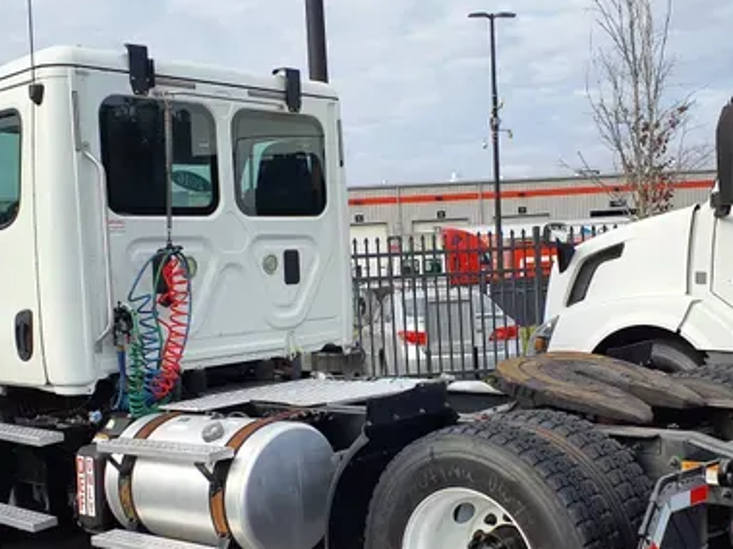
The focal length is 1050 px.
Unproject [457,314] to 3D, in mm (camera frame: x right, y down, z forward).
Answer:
(1009, 442, 11654)

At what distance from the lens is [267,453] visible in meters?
4.69

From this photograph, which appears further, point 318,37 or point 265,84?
point 318,37

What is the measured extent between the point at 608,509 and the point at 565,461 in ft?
0.76

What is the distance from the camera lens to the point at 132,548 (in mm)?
4922

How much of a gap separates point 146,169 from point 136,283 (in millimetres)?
615

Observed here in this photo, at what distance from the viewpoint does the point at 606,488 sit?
3653 millimetres

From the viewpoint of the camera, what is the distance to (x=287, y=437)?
4.78 m

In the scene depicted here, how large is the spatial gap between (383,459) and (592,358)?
3.58 ft

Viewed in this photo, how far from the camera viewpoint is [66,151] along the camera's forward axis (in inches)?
211

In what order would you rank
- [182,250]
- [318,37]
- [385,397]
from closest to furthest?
[385,397] → [182,250] → [318,37]

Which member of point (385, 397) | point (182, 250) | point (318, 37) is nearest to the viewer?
point (385, 397)

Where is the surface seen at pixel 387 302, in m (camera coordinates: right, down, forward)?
(0.23, 0.30, 11.16)

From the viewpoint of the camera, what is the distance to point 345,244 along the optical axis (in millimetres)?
6755

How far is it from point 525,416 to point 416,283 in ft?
23.8

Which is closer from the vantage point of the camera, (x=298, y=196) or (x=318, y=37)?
(x=298, y=196)

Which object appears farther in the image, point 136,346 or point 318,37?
point 318,37

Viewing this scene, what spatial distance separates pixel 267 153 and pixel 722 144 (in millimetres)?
3089

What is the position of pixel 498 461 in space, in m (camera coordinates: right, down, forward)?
(0.47, 0.67, 3.75)

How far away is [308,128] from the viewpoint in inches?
258

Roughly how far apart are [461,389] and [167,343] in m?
1.59

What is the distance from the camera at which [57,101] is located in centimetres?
536

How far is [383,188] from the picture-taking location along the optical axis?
5019 centimetres
